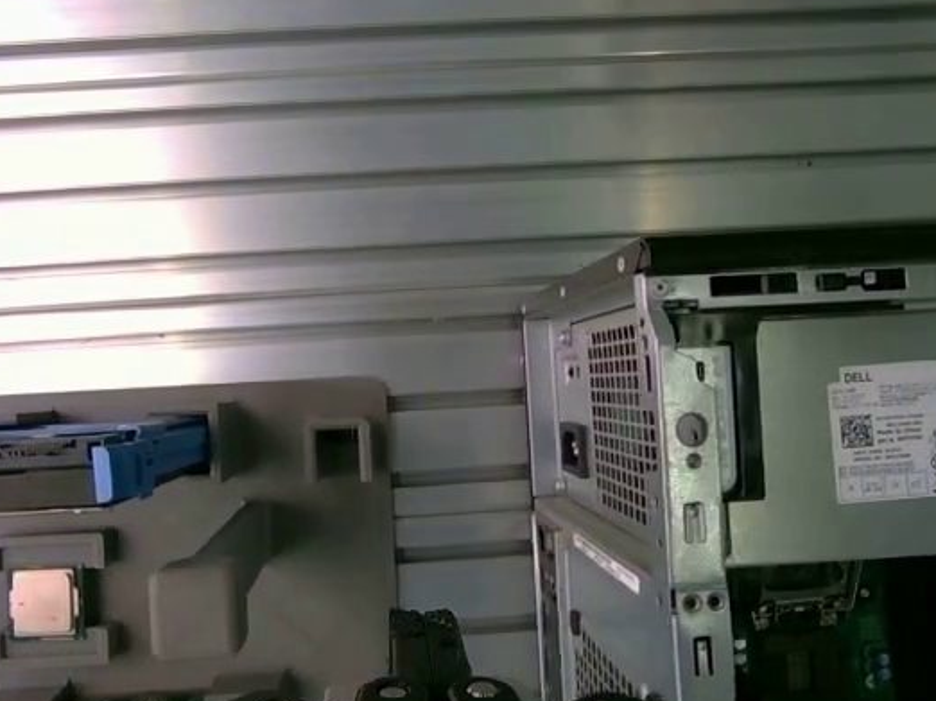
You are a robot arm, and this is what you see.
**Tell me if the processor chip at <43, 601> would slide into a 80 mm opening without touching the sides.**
yes

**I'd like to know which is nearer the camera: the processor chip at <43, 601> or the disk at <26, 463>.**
the disk

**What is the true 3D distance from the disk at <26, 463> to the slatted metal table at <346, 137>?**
239 mm

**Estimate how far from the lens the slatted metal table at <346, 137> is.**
378 mm

